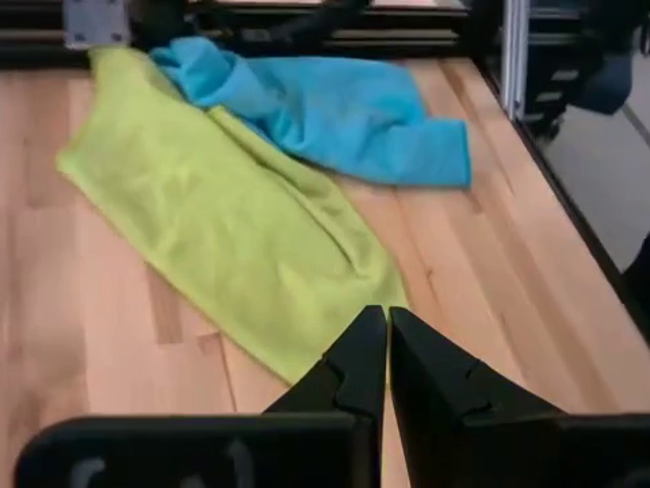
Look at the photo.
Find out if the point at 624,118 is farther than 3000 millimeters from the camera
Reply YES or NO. NO
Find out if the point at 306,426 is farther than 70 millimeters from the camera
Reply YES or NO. NO
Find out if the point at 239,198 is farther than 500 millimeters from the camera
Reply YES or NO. NO
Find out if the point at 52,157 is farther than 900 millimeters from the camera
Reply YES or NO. NO
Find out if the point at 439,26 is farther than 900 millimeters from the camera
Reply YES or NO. NO
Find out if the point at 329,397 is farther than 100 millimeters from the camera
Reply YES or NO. NO
